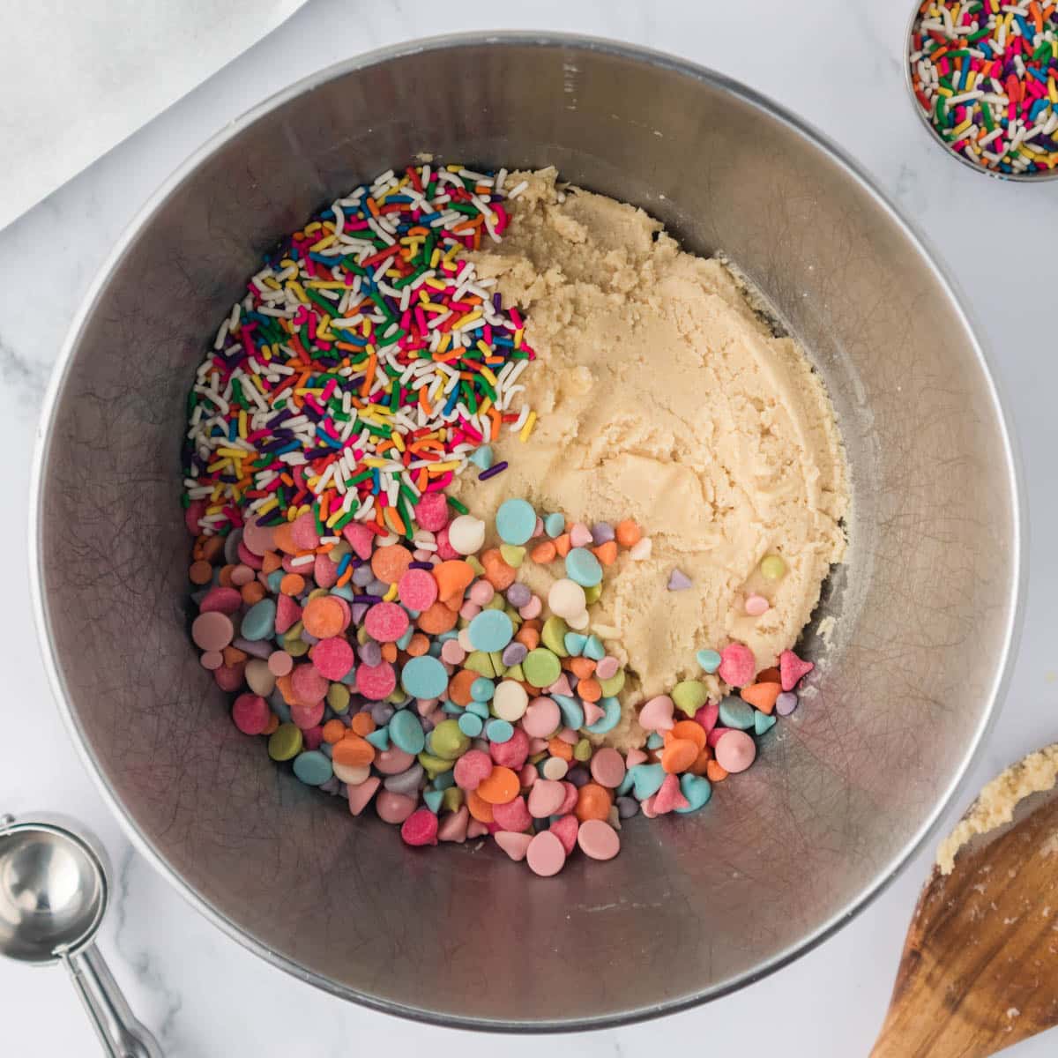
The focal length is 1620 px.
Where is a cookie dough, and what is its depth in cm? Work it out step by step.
Location: (663, 435)
Edge pixels: (549, 169), (761, 665)
Size in the image = sqrt((761 - 549)^2 + (665 - 169)^2) = 539 px
Real size: about 13.4 cm
Distance from the camera = focal length * real size / size in the image = 1620 * 13.4 / 539 = 40.3 cm
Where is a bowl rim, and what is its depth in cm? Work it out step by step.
Location: (866, 186)
Edge pixels: (361, 53), (703, 1001)
Size in the image = sqrt((703 - 361)^2 + (1001 - 53)^2) = 1008 px
Real size: about 22.2 cm
Distance from the camera = focal length * real size / size in the image = 1620 * 22.2 / 1008 = 35.7 cm
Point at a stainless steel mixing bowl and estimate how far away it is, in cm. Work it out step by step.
Location: (661, 871)
Edge pixels: (173, 878), (905, 227)
Size in the image = sqrt((905 - 173)^2 + (878 - 227)^2) = 980 px
Real size: about 22.9 cm
Distance from the camera = focal length * real size / size in the image = 1620 * 22.9 / 980 = 37.9 cm
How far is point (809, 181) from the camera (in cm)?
37.0
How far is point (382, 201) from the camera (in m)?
0.397
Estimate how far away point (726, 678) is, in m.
0.402
